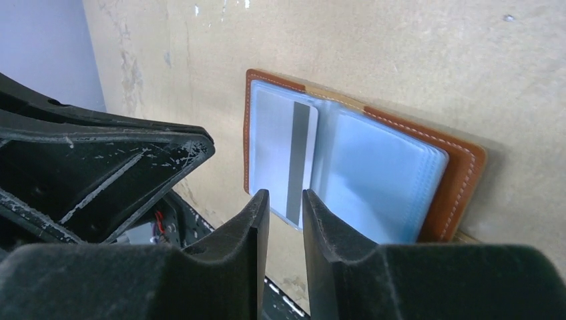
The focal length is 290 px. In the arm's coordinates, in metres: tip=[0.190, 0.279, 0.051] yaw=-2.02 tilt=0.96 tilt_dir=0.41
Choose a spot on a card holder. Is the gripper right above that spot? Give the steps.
Card holder: pixel (327, 145)
Spot straight below the gripper: (325, 178)
Offset right in the image: about 0.001 m
Offset up in the image: about 0.021 m
Image right, in the arm's axes = (cos(yaw), sin(yaw)) = (cos(-2.02), sin(-2.02)) = (-0.434, -0.901)
Image up, in the arm's axes = (-sin(yaw), cos(yaw)) = (0.901, -0.434)
Move = offset right * image right + offset up * image up = 0.001 * (-0.434, -0.901) + 0.021 * (0.901, -0.434) = (0.018, -0.010) m
New position = tip + move = (0.190, 0.279) + (0.018, -0.010) = (0.208, 0.269) m
Length of the move = sqrt(0.018^2 + (-0.010)^2) = 0.021 m
Lined up (within 0.02 m)? 0.021 >= 0.02, so no
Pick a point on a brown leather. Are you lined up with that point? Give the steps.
Brown leather: pixel (466, 163)
Spot straight below the gripper: (325, 178)
Offset right in the image: about 0.070 m
Offset up in the image: about 0.027 m
Image right, in the arm's axes = (cos(yaw), sin(yaw)) = (cos(-2.02), sin(-2.02)) = (-0.434, -0.901)
Image up, in the arm's axes = (-sin(yaw), cos(yaw)) = (0.901, -0.434)
Move = offset right * image right + offset up * image up = 0.070 * (-0.434, -0.901) + 0.027 * (0.901, -0.434) = (-0.006, -0.075) m
New position = tip + move = (0.190, 0.279) + (-0.006, -0.075) = (0.184, 0.204) m
Length of the move = sqrt((-0.006)^2 + (-0.075)^2) = 0.075 m
Lined up (within 0.02 m)? 0.075 >= 0.02, so no
